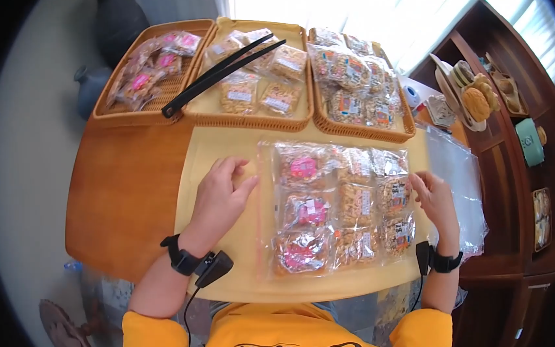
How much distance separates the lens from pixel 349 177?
344mm

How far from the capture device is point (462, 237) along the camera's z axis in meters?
0.346

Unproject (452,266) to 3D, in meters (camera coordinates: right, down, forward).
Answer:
(0.309, 0.167, 0.224)

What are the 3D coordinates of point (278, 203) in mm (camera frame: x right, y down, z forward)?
(2, 48, 324)

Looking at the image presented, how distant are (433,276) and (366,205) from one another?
0.202 meters

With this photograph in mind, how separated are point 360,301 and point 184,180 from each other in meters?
1.130

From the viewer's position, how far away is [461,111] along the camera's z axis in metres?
0.305

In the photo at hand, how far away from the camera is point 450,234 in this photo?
233mm

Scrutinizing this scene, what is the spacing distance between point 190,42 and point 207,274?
493 millimetres

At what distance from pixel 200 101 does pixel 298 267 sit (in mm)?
357

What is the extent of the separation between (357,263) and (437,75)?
0.505 m

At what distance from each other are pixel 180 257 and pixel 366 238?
292mm

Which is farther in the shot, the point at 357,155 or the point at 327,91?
the point at 327,91

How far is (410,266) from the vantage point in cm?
32.1

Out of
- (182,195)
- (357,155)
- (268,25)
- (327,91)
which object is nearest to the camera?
(182,195)

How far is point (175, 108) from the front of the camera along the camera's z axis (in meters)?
0.313

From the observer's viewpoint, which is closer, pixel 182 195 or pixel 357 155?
pixel 182 195

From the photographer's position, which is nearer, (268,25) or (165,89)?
(165,89)

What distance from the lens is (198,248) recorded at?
0.229m

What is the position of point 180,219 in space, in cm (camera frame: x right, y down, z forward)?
(-16.4, 7.5, 30.2)

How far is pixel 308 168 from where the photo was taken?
0.340m

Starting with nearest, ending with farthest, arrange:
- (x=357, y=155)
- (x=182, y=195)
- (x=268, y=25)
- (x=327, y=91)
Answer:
(x=182, y=195), (x=357, y=155), (x=327, y=91), (x=268, y=25)

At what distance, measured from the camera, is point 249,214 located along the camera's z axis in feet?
1.072
